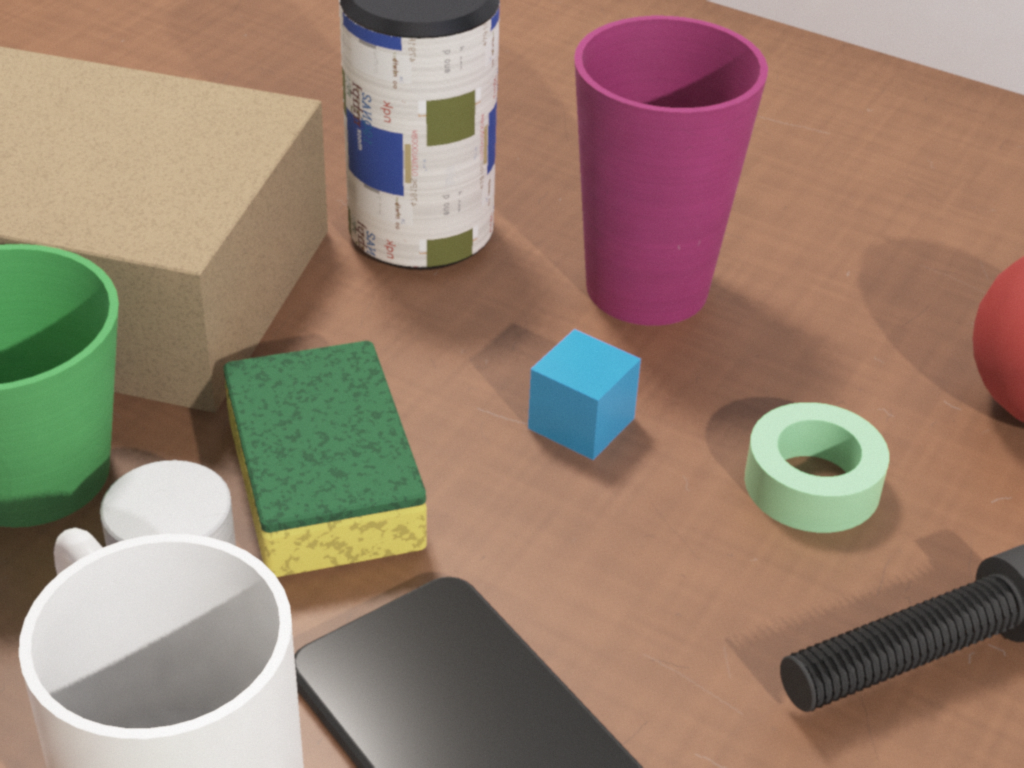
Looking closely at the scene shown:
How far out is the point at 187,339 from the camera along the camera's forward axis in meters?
0.626

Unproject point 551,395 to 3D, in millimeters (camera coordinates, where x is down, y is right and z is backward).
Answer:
(4, 15, -629)

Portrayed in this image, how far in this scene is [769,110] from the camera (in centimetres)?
84.0

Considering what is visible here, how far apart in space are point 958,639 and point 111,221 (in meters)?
0.348

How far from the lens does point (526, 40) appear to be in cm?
88.8

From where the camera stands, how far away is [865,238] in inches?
29.72

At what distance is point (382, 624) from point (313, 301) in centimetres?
19.5

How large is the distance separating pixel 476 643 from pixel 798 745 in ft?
0.366

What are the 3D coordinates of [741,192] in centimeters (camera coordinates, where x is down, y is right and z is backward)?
(-9.2, 11.0, -78.1)

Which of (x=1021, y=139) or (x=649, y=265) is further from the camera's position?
(x=1021, y=139)

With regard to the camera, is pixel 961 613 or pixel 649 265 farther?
pixel 649 265

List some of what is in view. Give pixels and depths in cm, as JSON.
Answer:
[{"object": "sponge", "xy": [324, 458], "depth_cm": 58.8}, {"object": "can", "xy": [420, 127], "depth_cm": 67.3}]

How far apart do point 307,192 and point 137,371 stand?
116mm

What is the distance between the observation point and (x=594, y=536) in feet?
1.979

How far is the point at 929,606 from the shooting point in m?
0.550

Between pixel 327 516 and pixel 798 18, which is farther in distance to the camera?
pixel 798 18

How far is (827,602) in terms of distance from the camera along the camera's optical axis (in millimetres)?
582

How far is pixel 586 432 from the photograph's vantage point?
2.061 feet
